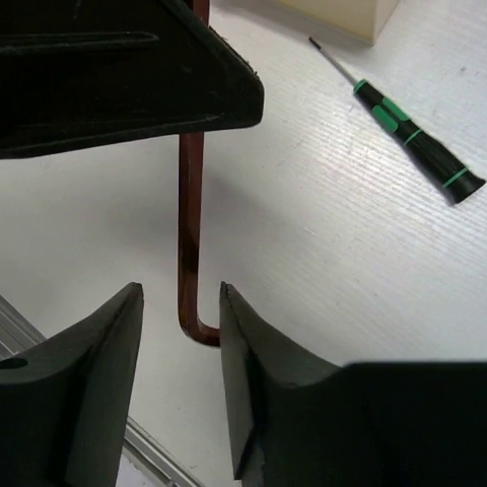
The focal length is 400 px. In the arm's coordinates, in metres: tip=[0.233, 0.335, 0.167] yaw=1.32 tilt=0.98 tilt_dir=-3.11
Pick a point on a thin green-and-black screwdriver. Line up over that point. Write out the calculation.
Thin green-and-black screwdriver: pixel (434, 157)
Where the gripper would land: (269, 279)
Gap right in the picture ~ 0.104 m
Gap up in the picture ~ 0.076 m
Picture right, in the arm's axes = (cos(yaw), sin(yaw)) = (cos(1.32), sin(1.32)) = (0.248, 0.969)
Picture up, in the arm's axes = (-sin(yaw), cos(yaw)) = (-0.969, 0.248)
Move = gap right * picture right + gap up * picture up = 0.104 * (0.248, 0.969) + 0.076 * (-0.969, 0.248) = (-0.048, 0.120) m
New position = tip + move = (0.233, 0.335) + (-0.048, 0.120) = (0.185, 0.455) m
Distance to move = sqrt((-0.048)**2 + 0.120**2) = 0.129 m
Lined up to begin with (within 0.02 m)? 0.129 >= 0.02, so no
